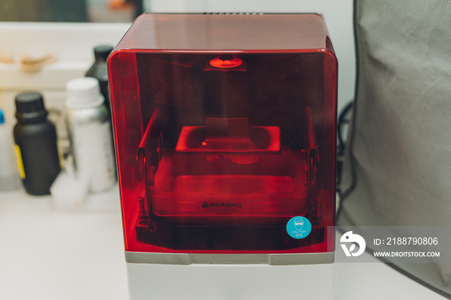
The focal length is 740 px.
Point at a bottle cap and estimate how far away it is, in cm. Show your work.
Location: (83, 93)
Endpoints: (66, 92), (101, 94)
Span in the image = √((101 - 66)² + (94 - 92)²) = 35 px
Actual span ≈ 6.5 cm
Distance from the camera = focal length × actual span / span in the image = 740 × 6.5 / 35 = 137.4 cm
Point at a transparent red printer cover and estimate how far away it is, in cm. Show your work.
Location: (226, 132)
Endpoints: (214, 14), (236, 252)
Span in the image = √((236 - 214)² + (252 - 14)²) = 239 px
Actual span ≈ 36.6 cm
Distance from the camera = focal length × actual span / span in the image = 740 × 36.6 / 239 = 113.3 cm
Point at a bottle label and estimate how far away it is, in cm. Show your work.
Location: (19, 161)
Endpoints: (16, 145), (23, 178)
Span in the image = √((23 - 16)² + (178 - 145)²) = 34 px
Actual span ≈ 6.6 cm
Distance from the camera = focal length × actual span / span in the image = 740 × 6.6 / 34 = 143.6 cm
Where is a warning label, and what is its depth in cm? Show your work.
Location: (221, 207)
Endpoints: (201, 207), (241, 206)
Span in the image = √((241 - 201)² + (207 - 206)²) = 40 px
Actual span ≈ 6.1 cm
Distance from the camera = focal length × actual span / span in the image = 740 × 6.1 / 40 = 112.8 cm
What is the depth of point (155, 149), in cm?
115.2
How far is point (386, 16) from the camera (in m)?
1.214
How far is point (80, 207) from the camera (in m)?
1.412
